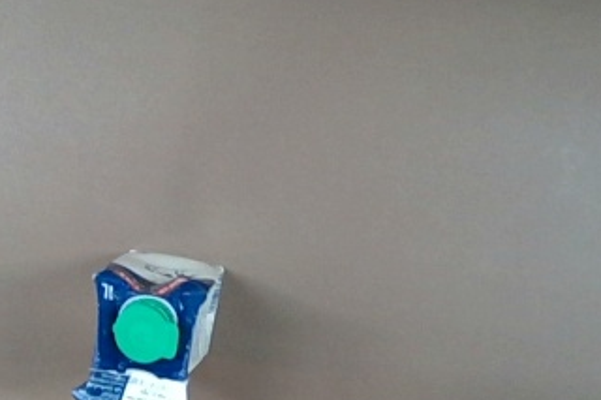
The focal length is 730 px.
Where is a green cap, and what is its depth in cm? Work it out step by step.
Location: (143, 329)
Endpoints: (146, 297), (146, 363)
Size in the image = 363 - 297 = 66 px
Real size: about 3.3 cm
Depth = focal length * real size / size in the image = 730 * 3.3 / 66 = 36.5 cm
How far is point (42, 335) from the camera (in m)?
0.572
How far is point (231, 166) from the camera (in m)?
0.554
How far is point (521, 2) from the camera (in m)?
0.537
